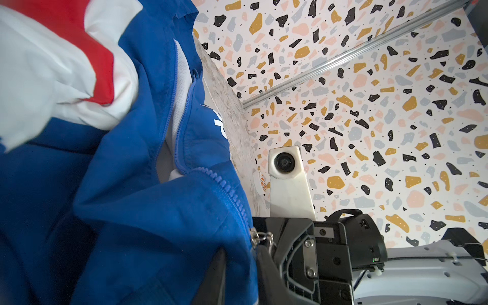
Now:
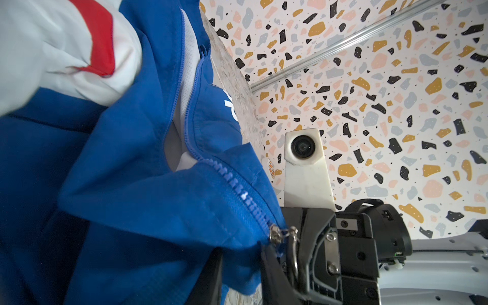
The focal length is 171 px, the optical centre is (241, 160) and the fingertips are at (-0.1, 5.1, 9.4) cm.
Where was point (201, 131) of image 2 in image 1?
[190, 150]
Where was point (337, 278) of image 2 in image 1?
[314, 281]
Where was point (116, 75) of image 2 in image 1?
[114, 104]
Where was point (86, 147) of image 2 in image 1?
[91, 165]
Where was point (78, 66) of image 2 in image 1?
[82, 98]
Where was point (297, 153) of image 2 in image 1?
[280, 168]
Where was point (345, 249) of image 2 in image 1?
[323, 255]
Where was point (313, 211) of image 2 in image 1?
[292, 220]
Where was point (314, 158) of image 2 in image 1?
[294, 172]
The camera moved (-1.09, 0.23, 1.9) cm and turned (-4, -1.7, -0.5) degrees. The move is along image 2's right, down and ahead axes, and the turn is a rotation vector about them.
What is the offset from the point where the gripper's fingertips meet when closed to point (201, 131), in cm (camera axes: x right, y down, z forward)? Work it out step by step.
In image 1: (190, 150)
Lens distortion: small
With the camera's turn undone = (190, 150) rotated by (4, 1.7, 0.5) degrees = (195, 138)
Shift in y = 138 - 131 = 7 px, too small to triangulate
Depth by eye ≈ 20.7 cm
Right of the camera ≈ -4.7 cm
Down from the camera ≈ -3.3 cm
From the fingertips = (right, down, depth) - fingertips = (-4.7, -3.3, 20.7) - (-0.1, 5.1, 9.4) = (-4.6, -8.4, 11.3) cm
Between the fingers? no
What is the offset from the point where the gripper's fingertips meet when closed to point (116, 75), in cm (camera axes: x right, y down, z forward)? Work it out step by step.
In image 1: (114, 104)
Lens distortion: small, but non-square pixels can throw off triangulation
Depth by eye ≈ 12.2 cm
Right of the camera ≈ -8.9 cm
Down from the camera ≈ -5.7 cm
From the fingertips = (right, down, depth) - fingertips = (-8.9, -5.7, 12.2) - (-0.1, 5.1, 9.4) = (-8.8, -10.8, 2.8) cm
Between the fingers? no
